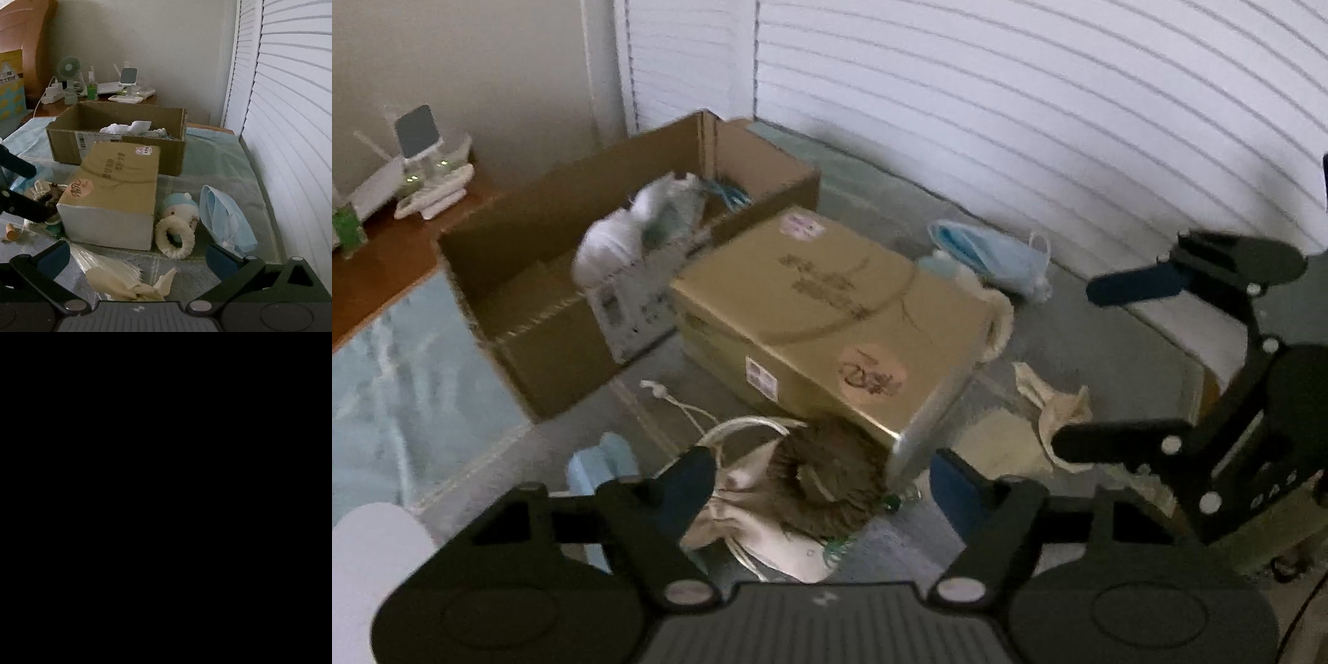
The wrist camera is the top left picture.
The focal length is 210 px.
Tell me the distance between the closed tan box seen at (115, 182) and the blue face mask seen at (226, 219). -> 121 mm.
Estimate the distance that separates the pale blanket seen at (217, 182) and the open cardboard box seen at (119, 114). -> 239 mm.
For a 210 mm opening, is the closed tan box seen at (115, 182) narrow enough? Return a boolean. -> True
